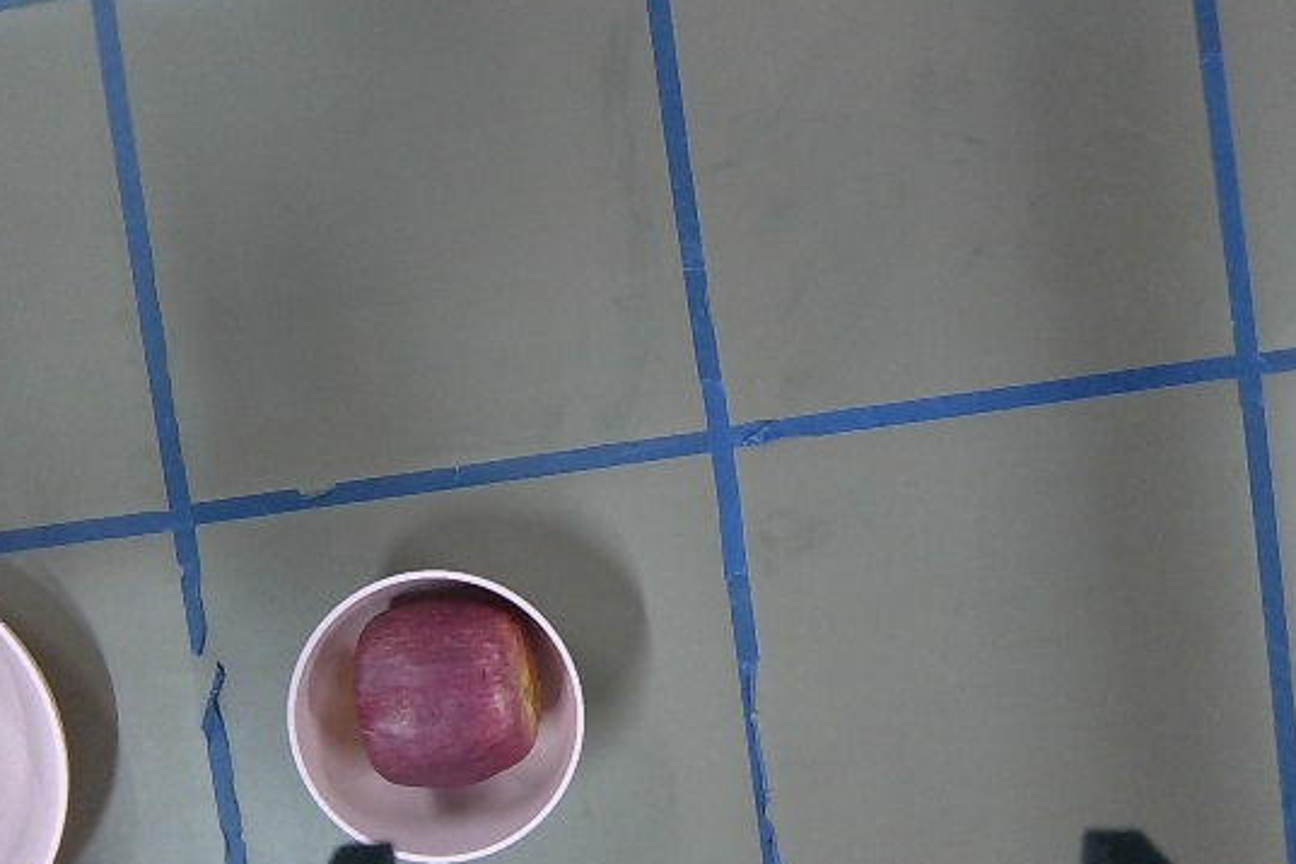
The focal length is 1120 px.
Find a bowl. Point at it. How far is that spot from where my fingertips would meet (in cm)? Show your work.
Where the fingertips would meet: pixel (732, 863), depth ≈ 16.0 cm
Bowl: pixel (459, 824), depth ≈ 48.7 cm
Forward = object depth - fingertip depth = 48.7 - 16.0 = 32.7 cm
Right of the fingertips ≈ -9.4 cm
Down from the fingertips ≈ 10.1 cm
Straight-line distance = sqrt(forward^2 + right^2 + down^2) = sqrt(32.7^2 + (-9.4)^2 + 10.1^2) = 35.5 cm
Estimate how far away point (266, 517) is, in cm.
50.7
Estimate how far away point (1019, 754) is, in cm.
51.5
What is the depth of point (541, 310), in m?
0.499
